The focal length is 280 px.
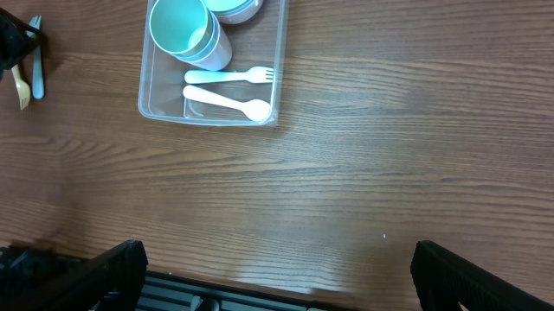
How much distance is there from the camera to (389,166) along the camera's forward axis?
0.401m

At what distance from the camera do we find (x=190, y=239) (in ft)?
1.487

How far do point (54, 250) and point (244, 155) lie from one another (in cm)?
39.4

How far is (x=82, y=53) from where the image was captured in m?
0.508

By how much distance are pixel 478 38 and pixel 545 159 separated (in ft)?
0.604

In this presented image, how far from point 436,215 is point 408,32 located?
0.868 ft

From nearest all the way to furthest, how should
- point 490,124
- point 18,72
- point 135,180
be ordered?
1. point 490,124
2. point 135,180
3. point 18,72

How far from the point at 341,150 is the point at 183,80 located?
0.274m

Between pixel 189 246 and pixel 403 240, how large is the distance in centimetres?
32.7

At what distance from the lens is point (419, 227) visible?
39.0 cm

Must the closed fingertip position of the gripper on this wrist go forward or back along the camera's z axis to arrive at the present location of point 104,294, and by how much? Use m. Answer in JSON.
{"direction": "back", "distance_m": 0.020}

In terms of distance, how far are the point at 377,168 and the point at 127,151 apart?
0.410 metres

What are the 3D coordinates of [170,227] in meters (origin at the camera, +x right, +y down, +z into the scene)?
(-0.172, 0.121, 0.461)

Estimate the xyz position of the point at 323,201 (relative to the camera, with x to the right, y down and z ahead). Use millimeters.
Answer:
(72, 70, 416)

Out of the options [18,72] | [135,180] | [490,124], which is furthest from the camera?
[18,72]

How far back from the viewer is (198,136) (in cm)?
45.9

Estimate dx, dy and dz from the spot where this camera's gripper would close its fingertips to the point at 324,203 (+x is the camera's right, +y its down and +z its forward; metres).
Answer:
(0.074, 0.038, 0.321)

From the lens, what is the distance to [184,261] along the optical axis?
17.84 inches

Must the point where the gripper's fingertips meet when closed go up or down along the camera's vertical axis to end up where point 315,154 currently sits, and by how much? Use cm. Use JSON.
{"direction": "up", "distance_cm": 3.5}

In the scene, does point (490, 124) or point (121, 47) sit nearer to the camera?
point (490, 124)

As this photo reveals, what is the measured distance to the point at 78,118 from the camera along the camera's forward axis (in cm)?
50.4

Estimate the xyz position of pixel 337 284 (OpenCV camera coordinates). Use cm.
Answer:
(9.1, 19.0, 40.7)

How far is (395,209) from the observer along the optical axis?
0.397m

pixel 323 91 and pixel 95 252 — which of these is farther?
pixel 95 252

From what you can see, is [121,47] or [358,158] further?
[121,47]

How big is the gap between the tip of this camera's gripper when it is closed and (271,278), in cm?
36.4

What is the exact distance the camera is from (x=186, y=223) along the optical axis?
45.6cm
